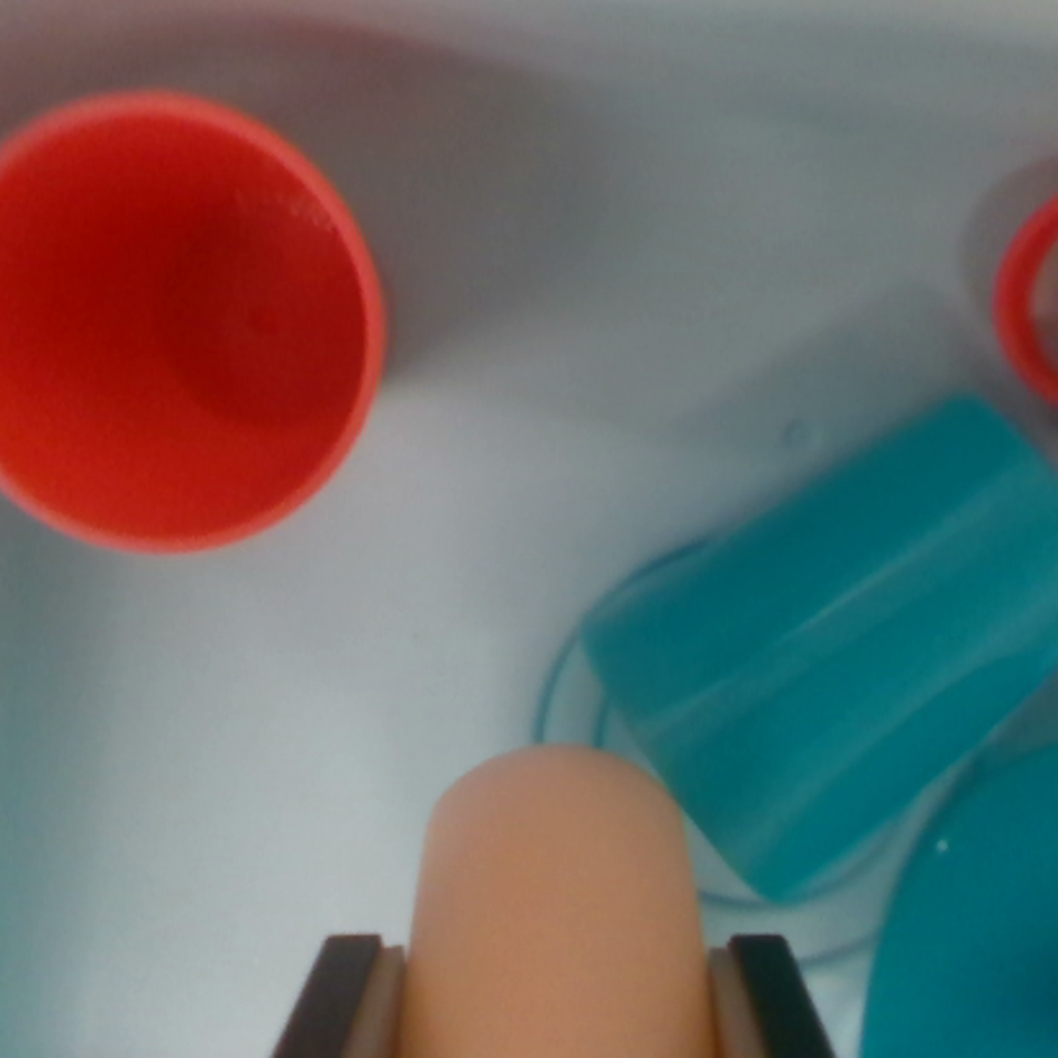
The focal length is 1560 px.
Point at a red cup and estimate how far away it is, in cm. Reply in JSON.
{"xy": [154, 316], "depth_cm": 18.8}
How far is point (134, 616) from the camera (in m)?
0.199
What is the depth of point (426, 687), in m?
0.201
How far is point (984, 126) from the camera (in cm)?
17.6
